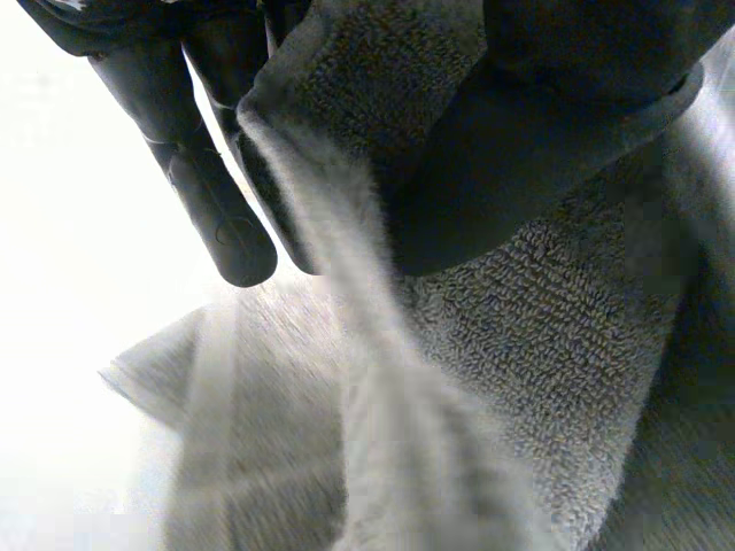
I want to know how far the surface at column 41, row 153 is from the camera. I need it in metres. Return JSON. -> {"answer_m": 0.526}
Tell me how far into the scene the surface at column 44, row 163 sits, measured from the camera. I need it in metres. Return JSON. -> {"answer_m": 0.530}
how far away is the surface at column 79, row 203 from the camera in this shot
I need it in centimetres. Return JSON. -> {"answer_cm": 48.8}
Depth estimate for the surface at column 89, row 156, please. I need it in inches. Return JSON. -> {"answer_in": 21.5}
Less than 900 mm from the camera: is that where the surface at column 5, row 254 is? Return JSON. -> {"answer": true}
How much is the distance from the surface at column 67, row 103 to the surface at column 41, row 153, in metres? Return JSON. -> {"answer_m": 0.066}
